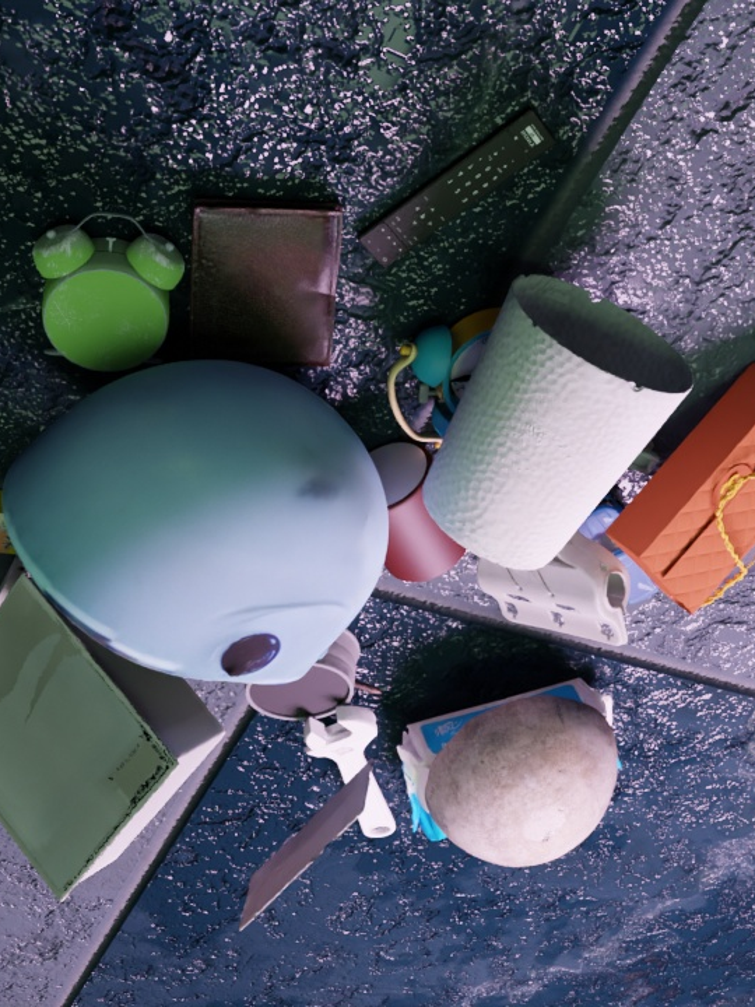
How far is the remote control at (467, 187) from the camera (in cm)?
83.4
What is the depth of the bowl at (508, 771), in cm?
112.0
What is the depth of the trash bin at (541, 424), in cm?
86.2
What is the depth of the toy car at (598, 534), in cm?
105.0
